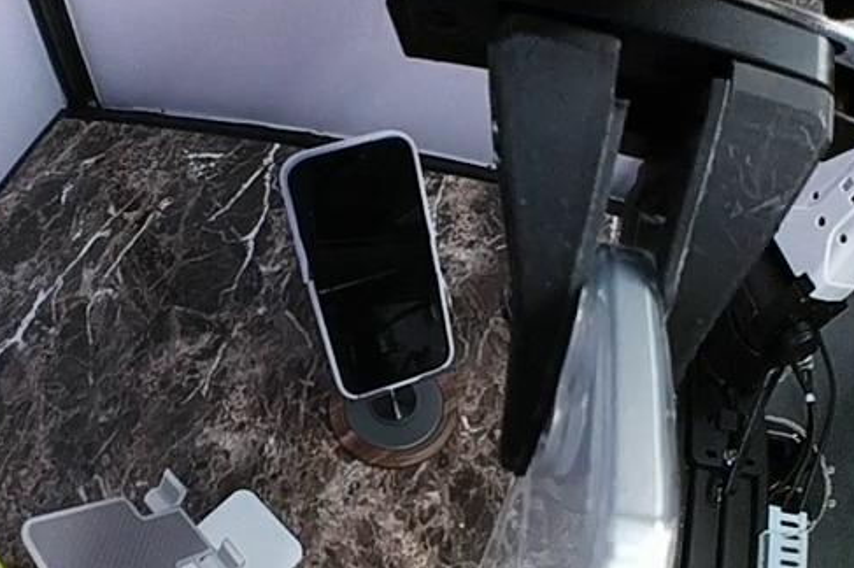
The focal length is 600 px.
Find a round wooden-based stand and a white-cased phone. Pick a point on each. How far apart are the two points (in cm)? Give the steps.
Round wooden-based stand: at (390, 421), depth ≈ 42.3 cm
White-cased phone: at (374, 269), depth ≈ 33.4 cm
Gap in the image plane ≈ 9.6 cm
Depth gap = 42.3 - 33.4 = 8.9 cm
Straight-line distance = √(gap in the image plane² + depth gap²) = √(9.6² + 8.9²) = 13.1 cm
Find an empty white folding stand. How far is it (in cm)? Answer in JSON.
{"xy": [156, 565], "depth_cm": 25.9}
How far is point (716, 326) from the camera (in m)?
0.421
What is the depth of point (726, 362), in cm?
42.4
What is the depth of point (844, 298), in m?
0.326
